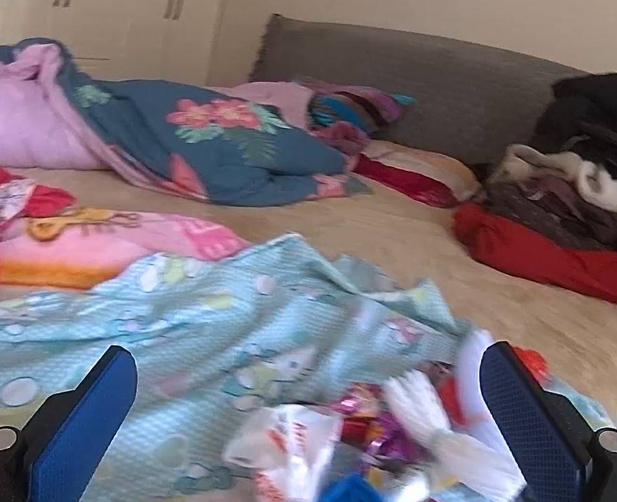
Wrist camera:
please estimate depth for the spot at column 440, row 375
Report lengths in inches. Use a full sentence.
The camera sees the spot at column 440, row 375 at a depth of 16in.

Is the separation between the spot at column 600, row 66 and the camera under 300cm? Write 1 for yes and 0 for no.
1

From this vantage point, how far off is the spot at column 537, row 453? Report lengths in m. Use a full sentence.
From the viewpoint of this photo, the spot at column 537, row 453 is 0.08m away.

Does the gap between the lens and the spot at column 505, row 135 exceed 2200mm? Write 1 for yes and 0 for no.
0

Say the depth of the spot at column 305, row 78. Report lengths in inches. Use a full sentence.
The spot at column 305, row 78 lies at roughly 79in from the camera.

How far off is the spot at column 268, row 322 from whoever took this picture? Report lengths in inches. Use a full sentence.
Looking through the camera, the spot at column 268, row 322 is about 17in away.

